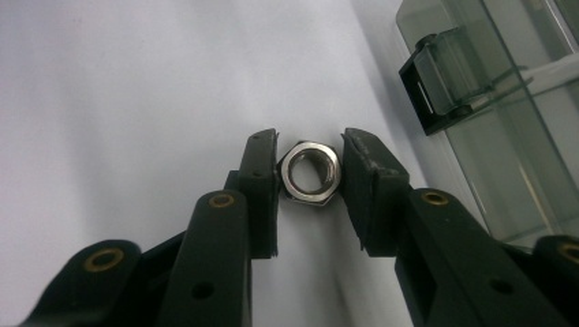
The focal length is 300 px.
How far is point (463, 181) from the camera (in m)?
0.108
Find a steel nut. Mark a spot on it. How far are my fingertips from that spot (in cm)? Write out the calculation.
Where the fingertips would meet: pixel (312, 180), depth ≈ 11.2 cm
Steel nut: pixel (312, 151), depth ≈ 9.3 cm
Ahead = object depth − fingertip depth = 9.3 − 11.2 = -1.9 cm
Right of the fingertips ≈ -0.2 cm
Down from the fingertips ≈ -1.0 cm
Distance = √(ahead² + right² + down²) = √((-1.9)² + (-0.2)² + (-1.0)²) = 2.2 cm
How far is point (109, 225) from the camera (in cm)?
10.7
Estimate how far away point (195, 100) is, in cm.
11.4
